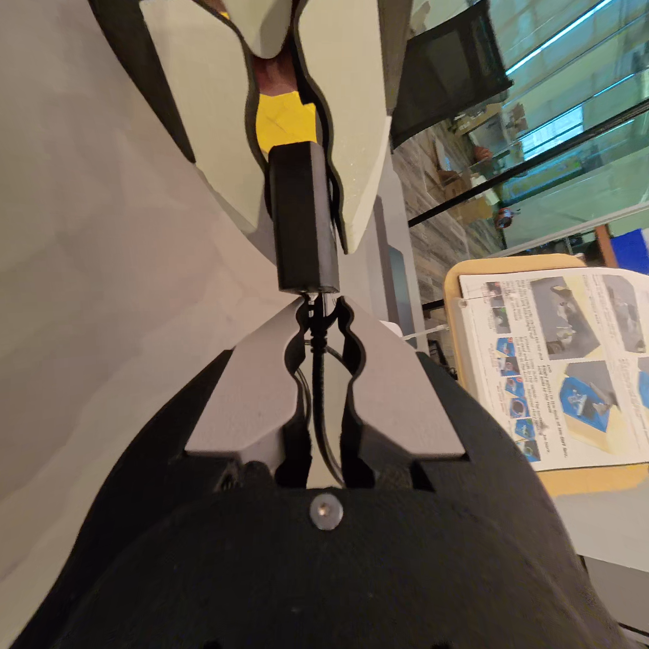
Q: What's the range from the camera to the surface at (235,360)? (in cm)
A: 9 cm
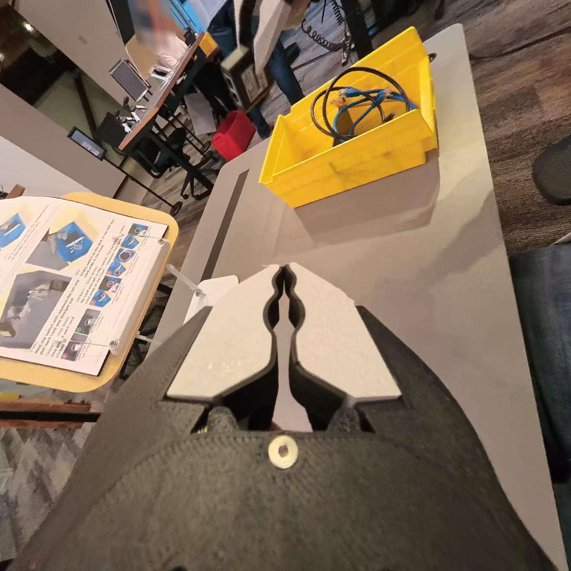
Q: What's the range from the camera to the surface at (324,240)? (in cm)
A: 45 cm
